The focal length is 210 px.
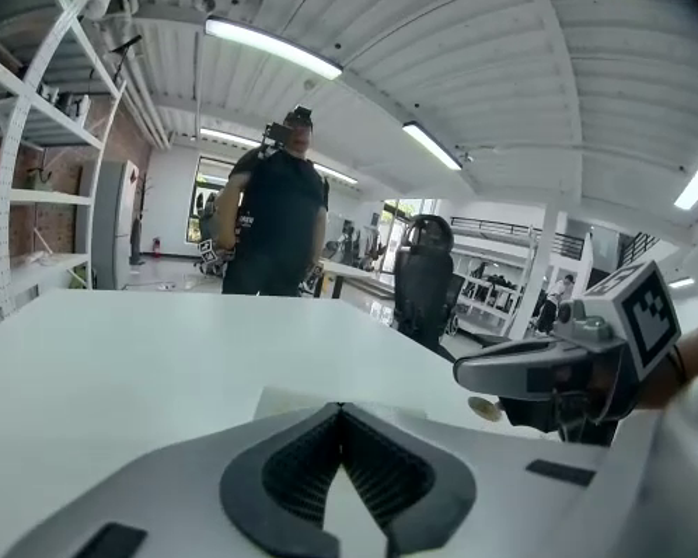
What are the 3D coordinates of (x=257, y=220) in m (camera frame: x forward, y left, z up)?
(0.984, 0.449, 0.296)

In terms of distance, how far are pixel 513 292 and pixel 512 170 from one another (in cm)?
200.0

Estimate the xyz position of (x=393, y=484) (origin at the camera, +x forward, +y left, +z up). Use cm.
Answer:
(5.9, -1.9, -7.9)

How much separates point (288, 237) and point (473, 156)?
133.60 inches

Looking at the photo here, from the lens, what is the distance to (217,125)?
320.7 cm

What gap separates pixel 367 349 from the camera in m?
0.385

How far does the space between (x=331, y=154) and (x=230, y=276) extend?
387.1cm

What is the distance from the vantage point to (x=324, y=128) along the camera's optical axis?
323.3 cm

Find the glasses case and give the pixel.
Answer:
(295,400)

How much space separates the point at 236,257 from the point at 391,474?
3.681ft

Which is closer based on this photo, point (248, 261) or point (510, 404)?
point (510, 404)

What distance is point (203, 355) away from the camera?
0.774 ft

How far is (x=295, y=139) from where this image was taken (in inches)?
40.71

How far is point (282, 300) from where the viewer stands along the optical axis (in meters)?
0.559

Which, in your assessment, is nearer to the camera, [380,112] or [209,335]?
[209,335]

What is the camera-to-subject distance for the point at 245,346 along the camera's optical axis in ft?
0.949

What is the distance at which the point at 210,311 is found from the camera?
1.220 feet
